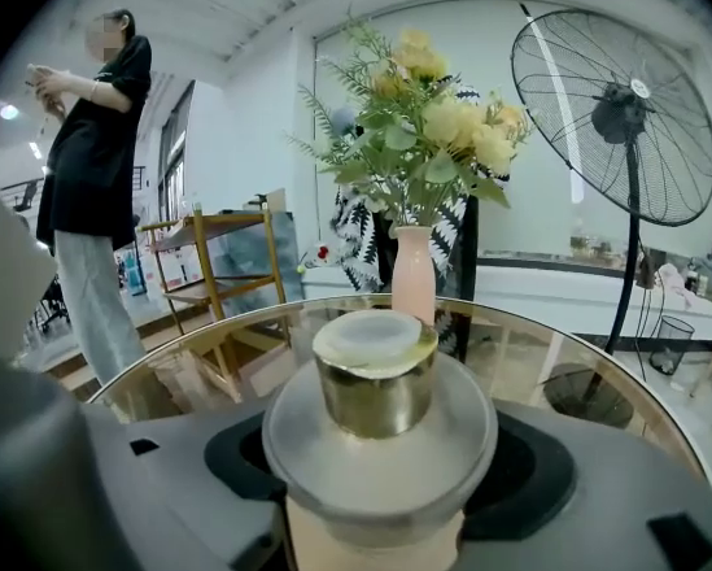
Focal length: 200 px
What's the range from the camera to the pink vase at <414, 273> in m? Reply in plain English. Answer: Seen from the camera, the pink vase at <414, 273> lies at a depth of 0.22 meters.
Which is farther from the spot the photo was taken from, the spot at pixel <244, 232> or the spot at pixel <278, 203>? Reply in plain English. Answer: Out of the spot at pixel <244, 232> and the spot at pixel <278, 203>, the one further from the camera is the spot at pixel <278, 203>.
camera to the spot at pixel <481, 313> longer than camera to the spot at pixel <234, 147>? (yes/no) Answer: No
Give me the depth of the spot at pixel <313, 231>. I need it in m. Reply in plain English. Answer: The depth at the spot at pixel <313, 231> is 1.51 meters.
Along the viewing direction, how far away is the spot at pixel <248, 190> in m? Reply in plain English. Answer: The spot at pixel <248, 190> is at a depth of 1.56 meters.
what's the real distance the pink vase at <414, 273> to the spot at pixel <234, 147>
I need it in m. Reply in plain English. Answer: From the pink vase at <414, 273> to the spot at pixel <234, 147> it is 2.28 meters.
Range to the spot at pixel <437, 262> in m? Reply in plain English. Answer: The picture puts the spot at pixel <437, 262> at a depth of 0.54 meters.
